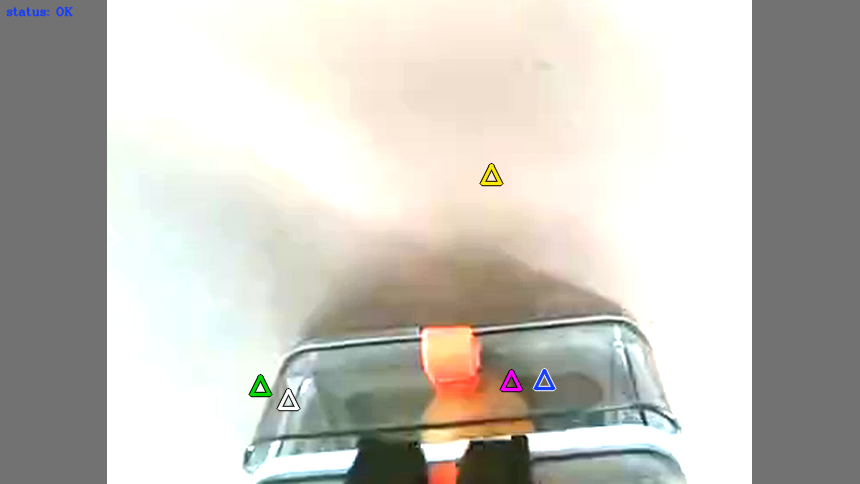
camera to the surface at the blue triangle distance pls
The distance between the lens and the surface at the blue triangle is 20.4 centimeters.
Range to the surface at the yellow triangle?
The image puts the surface at the yellow triangle at a depth of 19.9 centimeters.
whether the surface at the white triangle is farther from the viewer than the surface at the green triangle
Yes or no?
no
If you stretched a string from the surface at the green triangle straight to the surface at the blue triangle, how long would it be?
The 3D distance between the surface at the green triangle and the surface at the blue triangle comes to 11.3 centimeters.
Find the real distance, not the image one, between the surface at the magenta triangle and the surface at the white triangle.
The estimated distance from the surface at the white triangle to the surface at the magenta triangle is 7.2 centimeters.
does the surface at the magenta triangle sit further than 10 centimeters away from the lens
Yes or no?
yes
